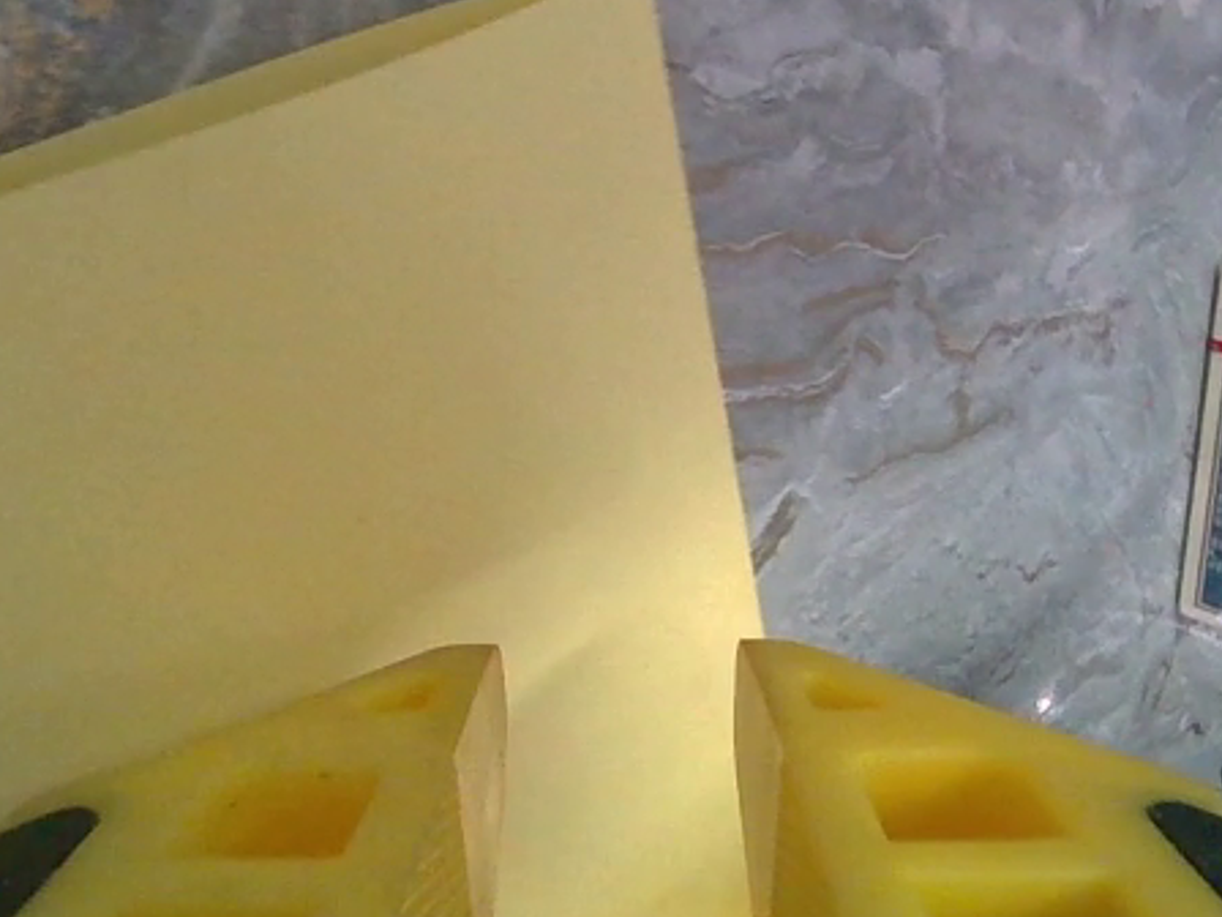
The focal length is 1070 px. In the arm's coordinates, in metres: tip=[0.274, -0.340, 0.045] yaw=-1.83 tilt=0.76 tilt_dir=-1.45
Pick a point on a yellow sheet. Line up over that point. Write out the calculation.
Yellow sheet: pixel (293, 377)
Going straight down, the gripper lands at: (484, 620)
Error right in the image: about -0.019 m
Error up in the image: about 0.029 m
Image right, in the arm's axes = (cos(yaw), sin(yaw)) = (cos(-1.83), sin(-1.83)) = (-0.256, -0.967)
Image up, in the arm's axes = (-sin(yaw), cos(yaw)) = (0.967, -0.256)
Move = error right * image right + error up * image up = -0.019 * (-0.256, -0.967) + 0.029 * (0.967, -0.256) = (0.033, 0.011) m
Target = tip + move = (0.274, -0.340) + (0.033, 0.011) = (0.307, -0.329) m
Distance to move = sqrt(0.033^2 + 0.011^2) = 0.035 m
Lined up to begin with (within 0.02 m)? 0.035 >= 0.02, so no
